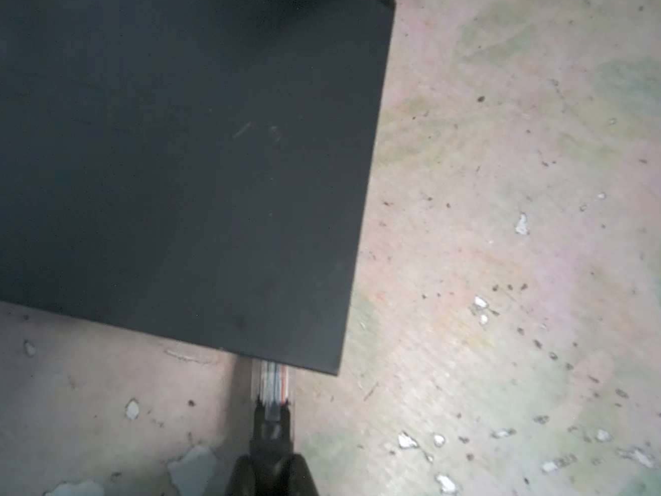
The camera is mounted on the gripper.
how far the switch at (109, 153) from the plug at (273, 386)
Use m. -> 0.075m
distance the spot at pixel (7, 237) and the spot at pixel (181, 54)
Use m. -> 0.068m
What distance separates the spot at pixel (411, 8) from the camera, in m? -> 0.141m
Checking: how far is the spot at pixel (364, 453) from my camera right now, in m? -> 0.101m
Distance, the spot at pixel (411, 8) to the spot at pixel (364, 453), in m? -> 0.147m
